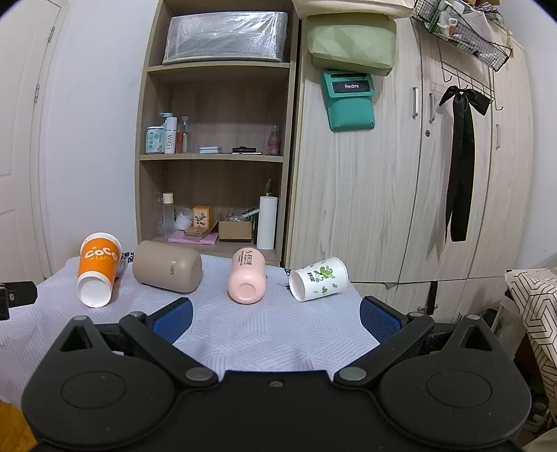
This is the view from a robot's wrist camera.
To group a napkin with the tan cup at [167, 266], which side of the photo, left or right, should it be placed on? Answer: left
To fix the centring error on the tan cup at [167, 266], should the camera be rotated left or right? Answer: left
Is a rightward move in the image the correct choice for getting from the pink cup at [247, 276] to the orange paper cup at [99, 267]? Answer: no
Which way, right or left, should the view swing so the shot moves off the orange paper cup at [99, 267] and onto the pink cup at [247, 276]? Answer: right
